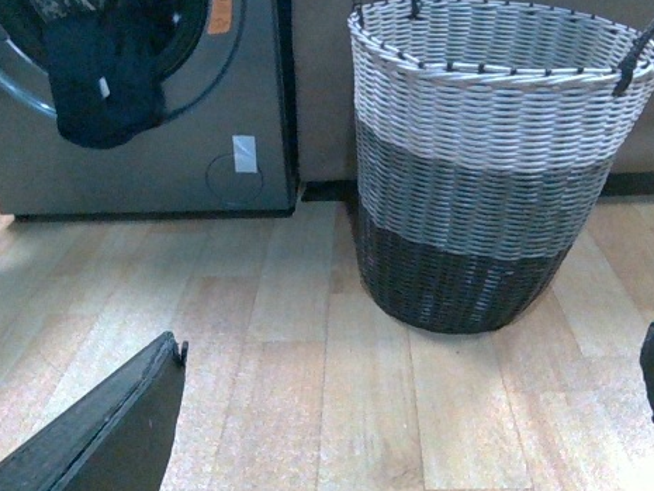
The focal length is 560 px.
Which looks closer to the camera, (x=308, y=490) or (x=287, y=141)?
(x=308, y=490)

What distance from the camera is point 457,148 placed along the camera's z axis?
0.697m

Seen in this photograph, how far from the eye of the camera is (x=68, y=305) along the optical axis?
38.70 inches

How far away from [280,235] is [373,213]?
0.310m

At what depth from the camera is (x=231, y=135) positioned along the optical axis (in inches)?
40.59

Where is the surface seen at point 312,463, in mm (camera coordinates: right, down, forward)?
(-17, 272, 714)

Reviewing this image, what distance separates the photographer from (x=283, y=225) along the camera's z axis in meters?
1.136

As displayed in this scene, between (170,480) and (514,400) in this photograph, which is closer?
(170,480)

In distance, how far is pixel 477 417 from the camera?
75.3 cm

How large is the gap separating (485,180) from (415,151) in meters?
0.099

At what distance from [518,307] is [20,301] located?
2.764 ft

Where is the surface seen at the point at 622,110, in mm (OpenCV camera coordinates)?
(362, -165, 659)

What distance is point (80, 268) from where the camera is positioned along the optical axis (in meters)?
1.058

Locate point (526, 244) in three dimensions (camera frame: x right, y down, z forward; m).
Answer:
(0.277, -0.002, 0.766)

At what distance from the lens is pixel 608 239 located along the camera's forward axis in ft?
3.426

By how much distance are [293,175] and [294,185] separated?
0.109ft

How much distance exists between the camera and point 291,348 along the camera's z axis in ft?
2.913

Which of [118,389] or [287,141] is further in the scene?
[287,141]

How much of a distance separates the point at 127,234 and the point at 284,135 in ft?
1.250

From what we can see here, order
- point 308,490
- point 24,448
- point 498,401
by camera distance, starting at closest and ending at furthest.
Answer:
1. point 24,448
2. point 308,490
3. point 498,401

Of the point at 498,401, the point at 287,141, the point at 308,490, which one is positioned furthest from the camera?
the point at 287,141

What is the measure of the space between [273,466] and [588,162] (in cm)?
55.0

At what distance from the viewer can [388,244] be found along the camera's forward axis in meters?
0.844
